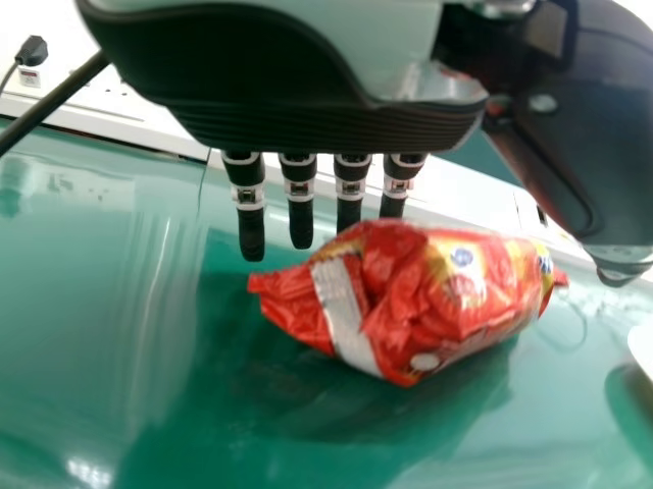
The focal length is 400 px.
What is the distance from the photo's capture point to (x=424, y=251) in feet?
0.406

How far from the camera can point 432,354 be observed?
126 millimetres

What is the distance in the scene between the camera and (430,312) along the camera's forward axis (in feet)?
0.395

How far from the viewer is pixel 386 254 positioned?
0.419 feet

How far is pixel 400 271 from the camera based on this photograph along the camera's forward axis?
121 millimetres

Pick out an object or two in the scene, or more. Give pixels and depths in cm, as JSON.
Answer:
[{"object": "crumpled packet", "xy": [408, 302], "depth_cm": 11.9}]

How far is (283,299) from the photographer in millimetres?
141

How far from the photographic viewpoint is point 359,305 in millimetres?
131

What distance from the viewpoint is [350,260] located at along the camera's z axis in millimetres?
134
